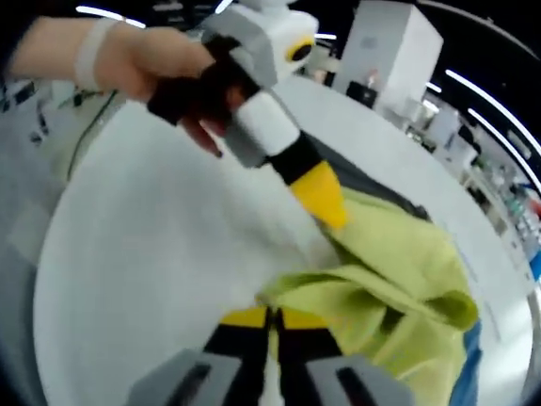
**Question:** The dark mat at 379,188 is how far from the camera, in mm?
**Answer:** 264 mm

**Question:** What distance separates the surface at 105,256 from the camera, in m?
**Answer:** 0.113 m

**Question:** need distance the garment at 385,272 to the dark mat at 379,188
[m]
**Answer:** 0.172 m

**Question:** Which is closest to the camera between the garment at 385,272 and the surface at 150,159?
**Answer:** the garment at 385,272

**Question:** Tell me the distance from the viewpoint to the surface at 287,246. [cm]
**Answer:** 16.1 cm

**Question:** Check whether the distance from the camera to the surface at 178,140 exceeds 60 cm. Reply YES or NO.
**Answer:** NO

